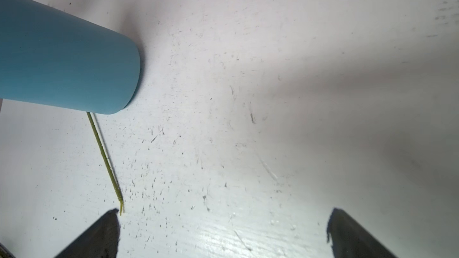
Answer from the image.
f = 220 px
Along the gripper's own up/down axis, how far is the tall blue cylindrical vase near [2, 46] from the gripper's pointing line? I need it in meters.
up 0.046
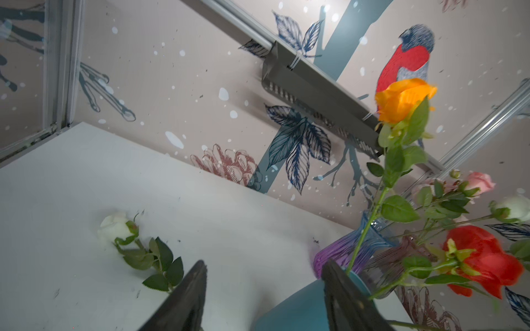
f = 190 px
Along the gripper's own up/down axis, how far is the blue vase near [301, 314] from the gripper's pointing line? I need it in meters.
down 0.213
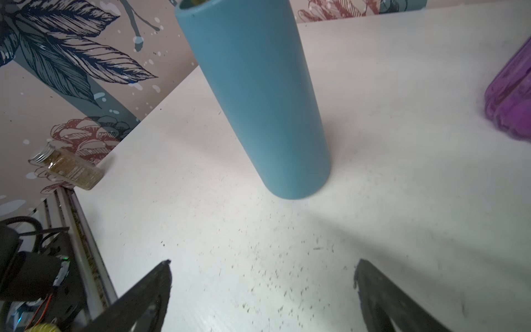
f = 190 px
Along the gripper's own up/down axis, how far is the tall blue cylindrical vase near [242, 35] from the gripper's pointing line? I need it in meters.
up 0.101
